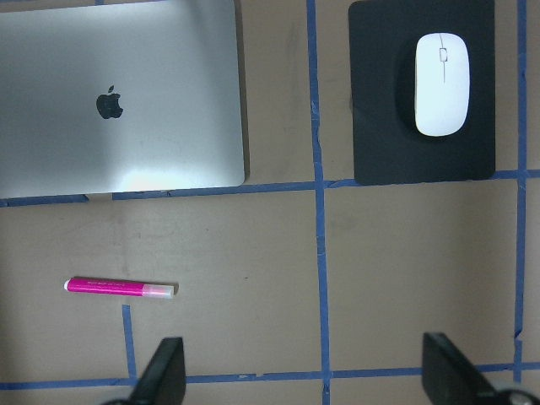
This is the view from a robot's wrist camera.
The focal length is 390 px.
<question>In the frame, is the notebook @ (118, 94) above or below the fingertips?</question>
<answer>above</answer>
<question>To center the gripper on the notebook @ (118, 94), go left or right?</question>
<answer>left</answer>
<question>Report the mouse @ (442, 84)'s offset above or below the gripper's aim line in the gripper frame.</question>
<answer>15.6 centimeters up</answer>
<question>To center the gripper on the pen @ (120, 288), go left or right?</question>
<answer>left</answer>
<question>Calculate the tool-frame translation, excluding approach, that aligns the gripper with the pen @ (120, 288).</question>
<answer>19.9 centimeters to the left / 8.3 centimeters down</answer>
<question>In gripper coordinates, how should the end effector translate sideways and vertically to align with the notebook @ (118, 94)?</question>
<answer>19.0 centimeters to the left / 15.0 centimeters up</answer>
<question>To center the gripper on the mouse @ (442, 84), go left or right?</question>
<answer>right</answer>
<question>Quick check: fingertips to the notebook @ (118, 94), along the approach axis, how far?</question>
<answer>roughly 31.2 centimeters</answer>
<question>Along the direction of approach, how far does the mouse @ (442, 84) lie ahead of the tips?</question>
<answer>roughly 28.9 centimeters</answer>
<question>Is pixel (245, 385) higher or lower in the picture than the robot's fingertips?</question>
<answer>lower</answer>
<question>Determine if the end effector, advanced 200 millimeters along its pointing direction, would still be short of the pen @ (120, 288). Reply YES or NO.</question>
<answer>YES</answer>
